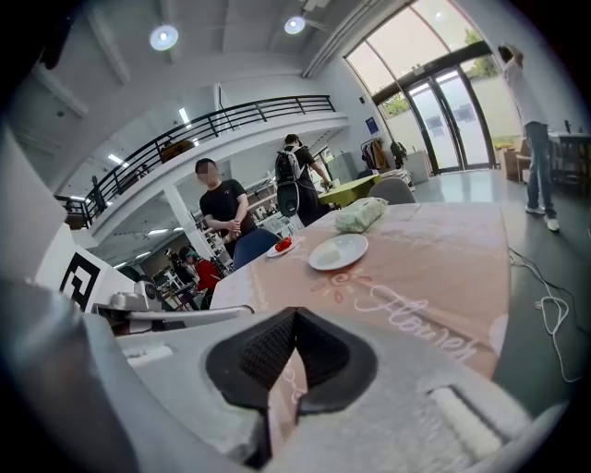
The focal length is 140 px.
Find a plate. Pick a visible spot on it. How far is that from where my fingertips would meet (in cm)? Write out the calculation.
Where the fingertips would meet: pixel (287, 302), depth ≈ 10.7 cm
Plate: pixel (342, 250), depth ≈ 33.5 cm
Ahead = object depth - fingertip depth = 33.5 - 10.7 = 22.8 cm
Right of the fingertips ≈ 12.1 cm
Down from the fingertips ≈ -1.9 cm
Distance = √(ahead² + right² + down²) = √(22.8² + 12.1² + (-1.9)²) = 25.9 cm
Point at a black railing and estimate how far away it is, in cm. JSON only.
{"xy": [208, 127], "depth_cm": 242.2}
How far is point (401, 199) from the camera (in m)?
0.659
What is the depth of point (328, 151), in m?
4.594
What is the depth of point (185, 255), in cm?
153.6
